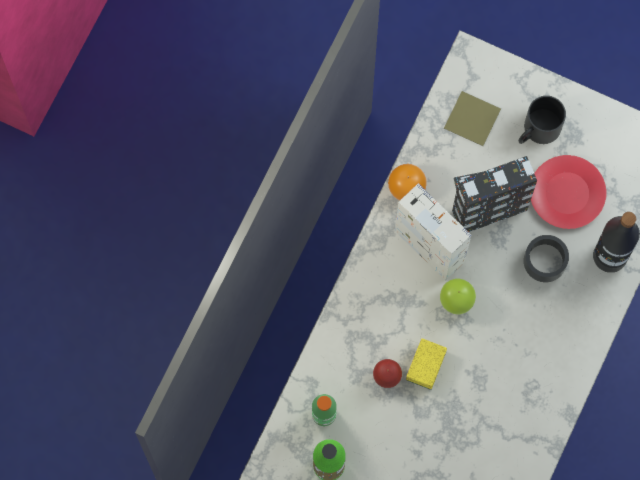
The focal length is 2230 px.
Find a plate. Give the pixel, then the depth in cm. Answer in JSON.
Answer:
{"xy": [568, 192], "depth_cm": 488.2}

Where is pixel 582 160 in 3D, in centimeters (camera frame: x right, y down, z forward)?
(57.6, -17.5, 489.0)

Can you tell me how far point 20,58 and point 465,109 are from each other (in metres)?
1.151

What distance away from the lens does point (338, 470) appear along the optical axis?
4.619m

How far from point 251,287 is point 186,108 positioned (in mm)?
865

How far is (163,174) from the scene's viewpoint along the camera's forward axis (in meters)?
5.805

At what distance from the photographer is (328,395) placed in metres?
4.673

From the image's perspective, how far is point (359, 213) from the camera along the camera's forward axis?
5.778 m

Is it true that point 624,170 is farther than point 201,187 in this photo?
No

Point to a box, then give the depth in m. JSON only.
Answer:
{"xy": [432, 231], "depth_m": 4.625}

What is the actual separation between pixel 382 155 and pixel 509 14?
51.9 cm

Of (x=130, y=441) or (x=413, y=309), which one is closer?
(x=413, y=309)

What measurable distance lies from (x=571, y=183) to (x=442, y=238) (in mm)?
417

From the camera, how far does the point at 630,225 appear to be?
4554 mm

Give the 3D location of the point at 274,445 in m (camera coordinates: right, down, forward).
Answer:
(-0.097, 0.437, 4.740)

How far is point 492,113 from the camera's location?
4.930m

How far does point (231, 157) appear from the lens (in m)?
5.817

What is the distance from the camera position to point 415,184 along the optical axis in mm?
4814
